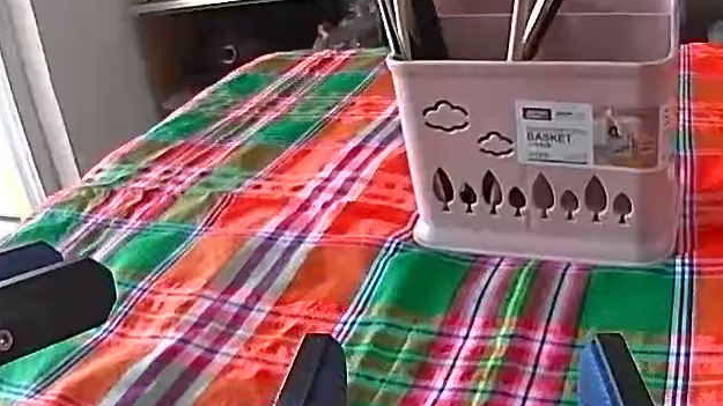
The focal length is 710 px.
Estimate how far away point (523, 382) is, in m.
0.298
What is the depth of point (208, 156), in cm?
56.1
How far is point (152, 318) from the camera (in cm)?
36.6
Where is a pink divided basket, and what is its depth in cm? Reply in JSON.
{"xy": [548, 159], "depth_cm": 36.0}
